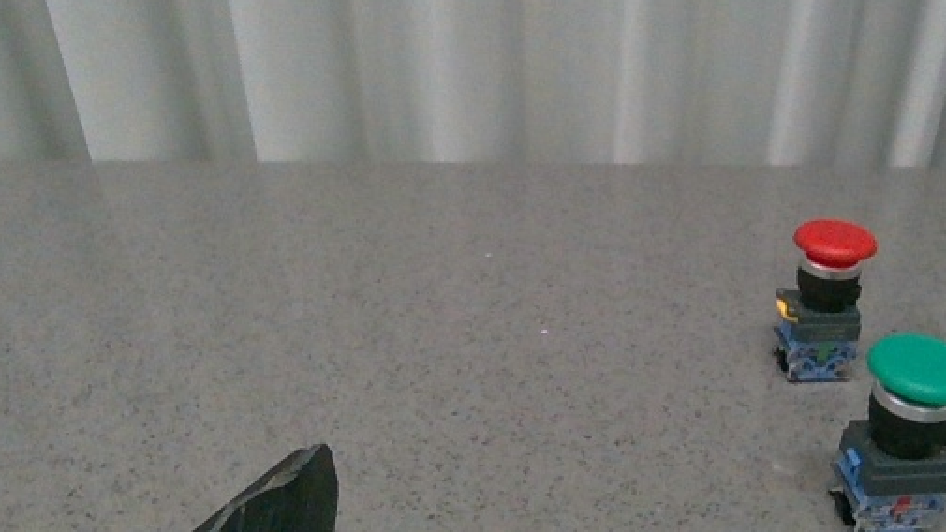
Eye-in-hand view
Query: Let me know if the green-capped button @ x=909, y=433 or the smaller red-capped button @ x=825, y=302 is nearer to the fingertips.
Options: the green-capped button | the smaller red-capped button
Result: the green-capped button
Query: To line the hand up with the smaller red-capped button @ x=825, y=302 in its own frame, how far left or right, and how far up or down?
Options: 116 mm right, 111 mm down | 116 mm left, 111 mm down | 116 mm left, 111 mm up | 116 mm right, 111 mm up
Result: 116 mm right, 111 mm down
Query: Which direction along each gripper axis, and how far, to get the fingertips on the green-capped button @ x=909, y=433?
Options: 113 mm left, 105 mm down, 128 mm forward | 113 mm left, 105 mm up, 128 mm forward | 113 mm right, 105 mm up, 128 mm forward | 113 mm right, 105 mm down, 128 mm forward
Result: 113 mm right, 105 mm down, 128 mm forward
